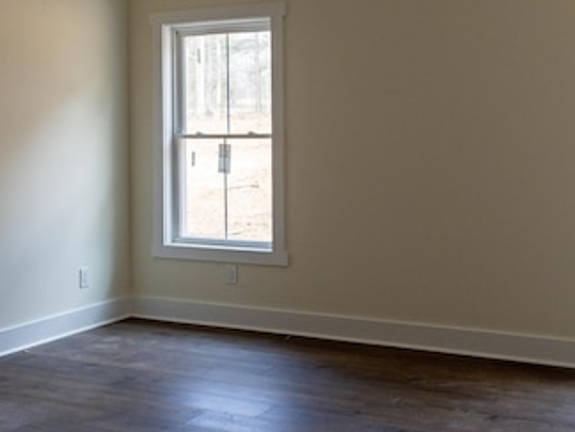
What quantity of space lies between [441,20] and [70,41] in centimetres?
234

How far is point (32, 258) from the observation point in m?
5.56

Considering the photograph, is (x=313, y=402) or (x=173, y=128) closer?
(x=313, y=402)

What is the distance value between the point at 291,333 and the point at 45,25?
246 cm

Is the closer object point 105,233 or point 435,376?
point 435,376

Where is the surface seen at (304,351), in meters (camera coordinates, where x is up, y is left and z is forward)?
(-0.81, -0.10, 5.36)

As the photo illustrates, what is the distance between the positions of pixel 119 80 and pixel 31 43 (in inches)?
35.4

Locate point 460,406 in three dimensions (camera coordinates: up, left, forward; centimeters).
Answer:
(-90, -82, 421)

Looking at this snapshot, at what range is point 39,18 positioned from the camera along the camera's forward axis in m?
5.54

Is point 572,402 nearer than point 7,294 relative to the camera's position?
Yes

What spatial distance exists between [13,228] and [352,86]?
223 centimetres

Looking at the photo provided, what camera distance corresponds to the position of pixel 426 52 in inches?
209

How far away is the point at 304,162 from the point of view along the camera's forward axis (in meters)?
5.74

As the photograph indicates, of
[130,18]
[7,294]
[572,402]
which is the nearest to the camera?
[572,402]

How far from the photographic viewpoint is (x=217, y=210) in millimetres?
6177

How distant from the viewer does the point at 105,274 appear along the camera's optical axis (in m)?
6.22

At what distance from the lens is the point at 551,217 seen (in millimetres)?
4999

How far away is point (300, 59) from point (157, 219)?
5.06 ft

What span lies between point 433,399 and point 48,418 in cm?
183

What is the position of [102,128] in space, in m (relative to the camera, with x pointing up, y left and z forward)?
(0.59, 1.26, 6.12)

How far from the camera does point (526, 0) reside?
5018 mm

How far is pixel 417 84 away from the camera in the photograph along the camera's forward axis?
5347mm

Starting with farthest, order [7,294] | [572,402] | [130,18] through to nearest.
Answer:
1. [130,18]
2. [7,294]
3. [572,402]
